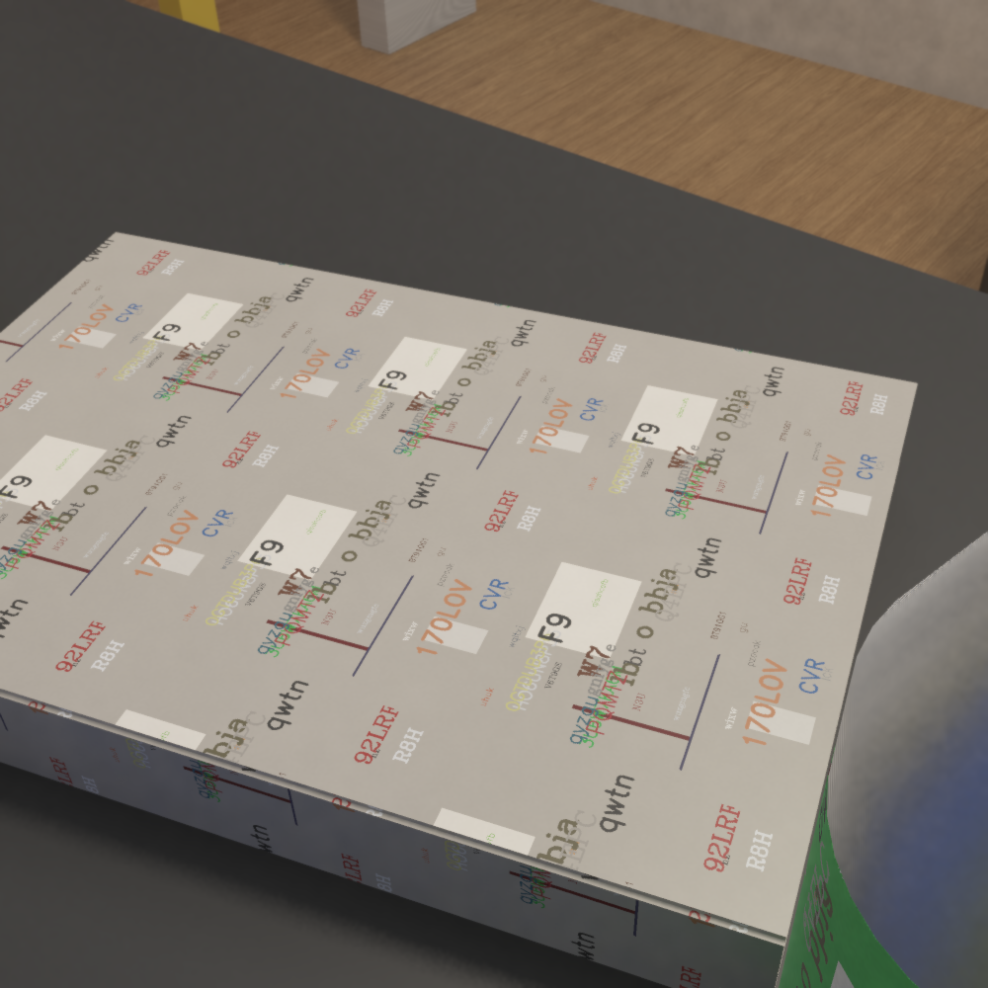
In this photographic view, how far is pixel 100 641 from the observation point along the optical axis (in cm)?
24.6

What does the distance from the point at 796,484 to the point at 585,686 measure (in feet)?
0.23

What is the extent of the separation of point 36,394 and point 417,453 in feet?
0.31

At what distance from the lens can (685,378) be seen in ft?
0.99

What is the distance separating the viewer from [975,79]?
2518 mm

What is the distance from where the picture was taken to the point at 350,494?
0.28 metres

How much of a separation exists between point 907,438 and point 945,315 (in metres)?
0.06

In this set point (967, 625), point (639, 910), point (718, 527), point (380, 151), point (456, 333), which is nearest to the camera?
point (967, 625)

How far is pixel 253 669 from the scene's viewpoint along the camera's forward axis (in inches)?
9.42

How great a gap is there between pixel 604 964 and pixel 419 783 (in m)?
0.04

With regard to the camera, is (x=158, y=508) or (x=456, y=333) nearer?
(x=158, y=508)

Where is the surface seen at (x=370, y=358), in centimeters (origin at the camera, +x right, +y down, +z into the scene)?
(-2.9, -3.2, 31.2)

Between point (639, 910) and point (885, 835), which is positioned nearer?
point (885, 835)

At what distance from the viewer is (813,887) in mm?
143

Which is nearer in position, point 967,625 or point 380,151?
point 967,625

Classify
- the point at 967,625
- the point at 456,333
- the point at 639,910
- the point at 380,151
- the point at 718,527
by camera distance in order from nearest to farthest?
the point at 967,625 < the point at 639,910 < the point at 718,527 < the point at 456,333 < the point at 380,151

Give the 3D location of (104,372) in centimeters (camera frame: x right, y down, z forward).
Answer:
(-9.3, -2.9, 31.0)

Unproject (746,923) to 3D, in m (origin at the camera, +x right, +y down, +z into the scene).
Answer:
(0.038, 0.065, 0.198)

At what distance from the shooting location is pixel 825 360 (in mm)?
346

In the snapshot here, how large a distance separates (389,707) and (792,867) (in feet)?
0.24

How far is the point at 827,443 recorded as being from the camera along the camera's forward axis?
0.928ft

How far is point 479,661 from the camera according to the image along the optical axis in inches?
9.42

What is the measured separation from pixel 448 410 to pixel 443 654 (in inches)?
2.88
